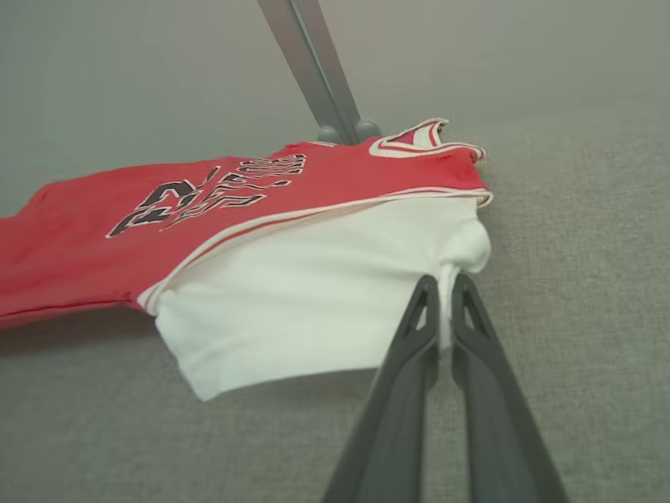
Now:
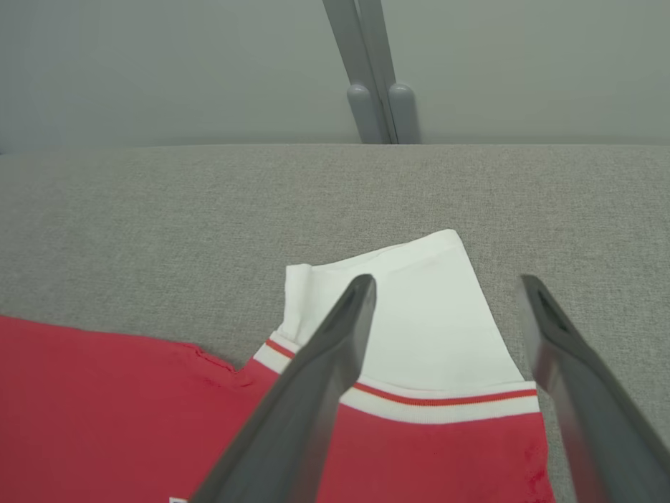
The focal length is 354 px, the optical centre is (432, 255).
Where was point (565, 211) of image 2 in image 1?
[500, 160]
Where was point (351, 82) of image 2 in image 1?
[320, 125]
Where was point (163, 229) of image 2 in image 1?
hidden
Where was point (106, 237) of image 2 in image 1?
hidden
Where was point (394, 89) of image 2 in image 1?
[359, 124]
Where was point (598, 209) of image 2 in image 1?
[534, 153]
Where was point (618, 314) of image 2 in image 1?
[560, 237]
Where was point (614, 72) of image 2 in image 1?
[560, 71]
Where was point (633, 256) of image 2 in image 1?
[572, 185]
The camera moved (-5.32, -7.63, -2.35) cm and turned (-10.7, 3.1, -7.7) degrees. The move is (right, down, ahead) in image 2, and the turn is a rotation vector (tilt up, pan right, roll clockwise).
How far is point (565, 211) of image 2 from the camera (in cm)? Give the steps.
Same point in image 1: (500, 160)
Lens distortion: small
With the camera's turn undone = (500, 160) rotated by (10.7, -3.1, 7.7) degrees = (502, 96)
Shift in y = 96 - 211 = -115 px
Pixels from centre = 96 - 255 = -159 px
Depth = (focal length × move down - pixels from centre × move ahead) / shift = (354 × (-7.63) - (-159) × (-2.35)) / (-115) = (-2701.02 - 373.65) / (-115) = -3074.67 / (-115) = 26.7 cm
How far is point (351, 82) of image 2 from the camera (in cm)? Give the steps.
Same point in image 1: (320, 125)
Lens distortion: small
With the camera's turn undone = (320, 125) rotated by (10.7, -3.1, 7.7) degrees = (312, 23)
Shift in y = 23 - 82 = -59 px
Pixels from centre = 23 - 255 = -232 px
Depth = (focal length × move down - pixels from centre × move ahead) / shift = (354 × (-7.63) - (-232) × (-2.35)) / (-59) = (-2701.02 - 545.2) / (-59) = -3246.22 / (-59) = 55.0 cm
